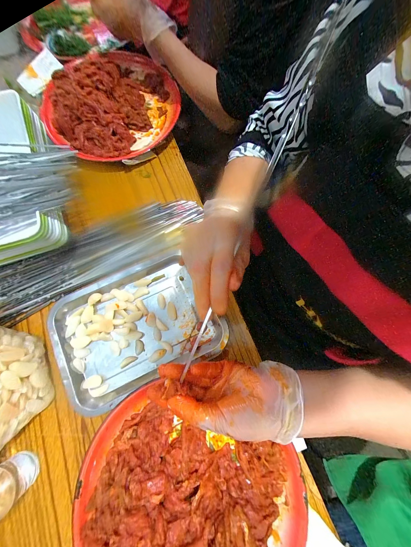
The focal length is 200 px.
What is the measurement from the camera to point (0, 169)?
12.67 inches

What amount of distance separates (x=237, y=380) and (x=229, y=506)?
178mm

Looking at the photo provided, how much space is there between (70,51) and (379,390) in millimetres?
869

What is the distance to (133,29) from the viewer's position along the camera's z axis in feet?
1.318

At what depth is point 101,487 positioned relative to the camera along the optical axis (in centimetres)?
24.7

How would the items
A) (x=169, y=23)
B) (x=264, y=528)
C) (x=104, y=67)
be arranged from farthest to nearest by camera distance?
(x=104, y=67) → (x=169, y=23) → (x=264, y=528)

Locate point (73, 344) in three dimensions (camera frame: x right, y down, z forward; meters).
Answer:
(-0.207, 0.111, 0.310)

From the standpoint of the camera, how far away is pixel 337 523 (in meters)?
0.354

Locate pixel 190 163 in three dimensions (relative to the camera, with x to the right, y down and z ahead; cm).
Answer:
(-3.9, -28.5, 51.0)

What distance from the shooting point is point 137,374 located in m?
0.311

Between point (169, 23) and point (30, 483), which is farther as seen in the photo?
point (169, 23)

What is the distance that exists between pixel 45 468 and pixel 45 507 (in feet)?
0.157

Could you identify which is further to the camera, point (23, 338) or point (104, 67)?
point (104, 67)

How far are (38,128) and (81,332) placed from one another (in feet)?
1.164

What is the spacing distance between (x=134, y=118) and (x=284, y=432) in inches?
22.73

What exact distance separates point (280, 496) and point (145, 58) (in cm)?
83.7

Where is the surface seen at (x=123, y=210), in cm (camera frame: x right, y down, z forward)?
(-16.1, -12.4, 38.8)

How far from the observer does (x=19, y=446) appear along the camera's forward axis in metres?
0.289

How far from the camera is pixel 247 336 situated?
0.329 m

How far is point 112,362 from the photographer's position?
317 mm

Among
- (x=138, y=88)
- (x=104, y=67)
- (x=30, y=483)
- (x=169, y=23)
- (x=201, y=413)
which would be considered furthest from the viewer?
(x=138, y=88)

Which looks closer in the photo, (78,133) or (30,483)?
(30,483)

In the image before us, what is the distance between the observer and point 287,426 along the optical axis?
17.8cm
